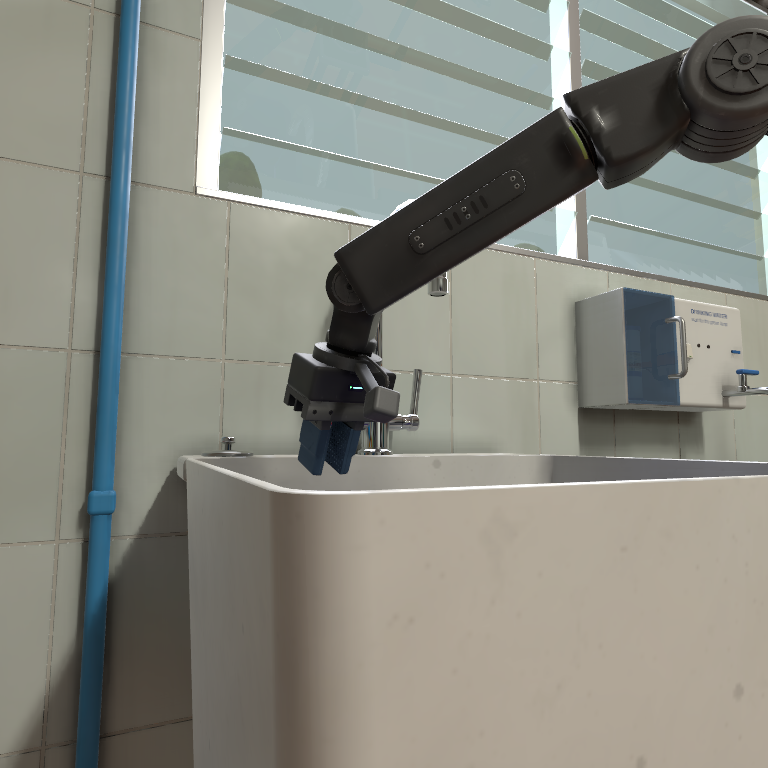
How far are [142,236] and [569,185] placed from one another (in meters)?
0.609

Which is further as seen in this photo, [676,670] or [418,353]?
[418,353]

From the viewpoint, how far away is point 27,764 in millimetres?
657

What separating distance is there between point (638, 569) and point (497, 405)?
0.726 metres

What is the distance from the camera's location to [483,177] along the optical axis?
1.396 ft

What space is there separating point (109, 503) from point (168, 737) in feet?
1.088

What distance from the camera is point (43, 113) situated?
0.732m

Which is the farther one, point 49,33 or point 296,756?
point 49,33

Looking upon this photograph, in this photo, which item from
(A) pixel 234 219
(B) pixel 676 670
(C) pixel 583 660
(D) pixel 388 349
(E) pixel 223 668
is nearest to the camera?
(C) pixel 583 660

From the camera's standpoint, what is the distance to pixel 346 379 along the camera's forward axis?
0.516 metres

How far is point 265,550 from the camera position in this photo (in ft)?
0.806

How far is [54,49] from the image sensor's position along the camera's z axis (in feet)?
2.446

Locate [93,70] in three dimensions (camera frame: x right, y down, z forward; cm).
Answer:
(-41.5, -44.8, 76.4)

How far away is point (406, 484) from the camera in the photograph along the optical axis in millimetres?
762

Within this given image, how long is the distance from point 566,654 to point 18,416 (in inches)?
27.86

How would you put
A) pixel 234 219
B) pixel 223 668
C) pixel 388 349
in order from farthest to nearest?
pixel 388 349 → pixel 234 219 → pixel 223 668

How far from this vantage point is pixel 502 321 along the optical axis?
40.54 inches

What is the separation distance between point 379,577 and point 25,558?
25.78 inches

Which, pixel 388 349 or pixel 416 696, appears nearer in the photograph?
pixel 416 696

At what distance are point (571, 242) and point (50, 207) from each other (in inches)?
38.33

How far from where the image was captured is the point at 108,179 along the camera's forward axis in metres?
0.760

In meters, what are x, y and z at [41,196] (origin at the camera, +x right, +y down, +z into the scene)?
(-0.462, -0.253, 0.722)

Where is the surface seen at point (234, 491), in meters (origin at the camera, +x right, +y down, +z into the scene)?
(-0.089, 0.064, 0.320)
